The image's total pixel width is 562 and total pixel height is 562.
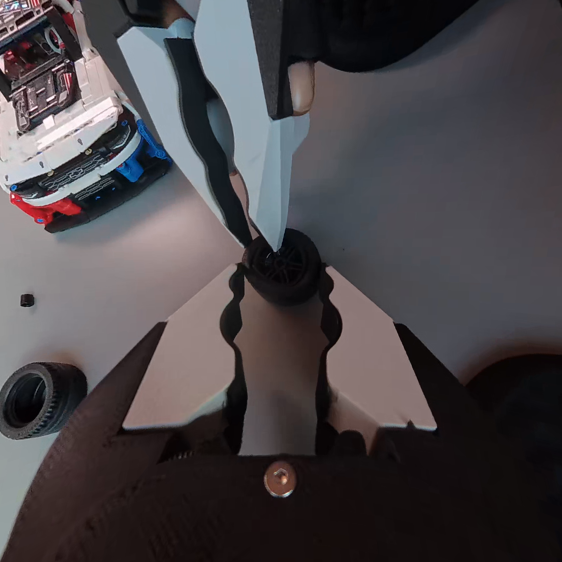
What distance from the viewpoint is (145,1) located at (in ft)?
0.345

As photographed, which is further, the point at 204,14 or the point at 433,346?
the point at 433,346

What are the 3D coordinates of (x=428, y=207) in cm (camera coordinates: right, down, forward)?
(8.9, -4.3, 16.5)

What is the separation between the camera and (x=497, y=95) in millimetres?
180

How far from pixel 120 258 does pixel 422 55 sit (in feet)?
0.882

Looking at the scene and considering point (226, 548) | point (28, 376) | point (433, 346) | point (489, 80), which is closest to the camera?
point (226, 548)

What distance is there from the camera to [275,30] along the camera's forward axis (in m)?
0.087

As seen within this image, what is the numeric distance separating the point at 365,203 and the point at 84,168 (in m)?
0.199

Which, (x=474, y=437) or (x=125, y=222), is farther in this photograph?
(x=125, y=222)

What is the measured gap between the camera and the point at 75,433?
0.059m

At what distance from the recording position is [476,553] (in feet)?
0.130

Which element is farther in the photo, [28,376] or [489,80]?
[489,80]

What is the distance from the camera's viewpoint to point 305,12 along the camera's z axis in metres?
0.098

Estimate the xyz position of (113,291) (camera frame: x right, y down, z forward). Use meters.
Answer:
(-0.122, 0.008, 0.198)

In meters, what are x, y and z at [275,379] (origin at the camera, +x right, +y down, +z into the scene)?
(-0.003, 0.057, 0.151)

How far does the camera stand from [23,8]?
217 millimetres

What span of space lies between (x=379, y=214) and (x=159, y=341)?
0.145 m

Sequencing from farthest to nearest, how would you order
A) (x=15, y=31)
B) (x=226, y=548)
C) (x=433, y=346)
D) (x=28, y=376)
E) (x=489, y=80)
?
(x=15, y=31), (x=489, y=80), (x=28, y=376), (x=433, y=346), (x=226, y=548)

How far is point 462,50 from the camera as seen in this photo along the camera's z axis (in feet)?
0.652

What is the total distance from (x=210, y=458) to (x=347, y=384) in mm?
38

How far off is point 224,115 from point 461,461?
163mm

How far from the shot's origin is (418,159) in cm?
17.8

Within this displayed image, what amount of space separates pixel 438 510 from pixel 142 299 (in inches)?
7.59
